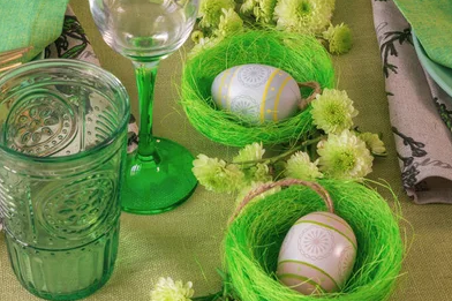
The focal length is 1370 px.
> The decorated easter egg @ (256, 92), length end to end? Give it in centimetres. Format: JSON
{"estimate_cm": 6.5}
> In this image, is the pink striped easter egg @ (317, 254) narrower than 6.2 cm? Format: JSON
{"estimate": true}
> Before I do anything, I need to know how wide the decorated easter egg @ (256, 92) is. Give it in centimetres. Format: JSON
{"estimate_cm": 4.2}
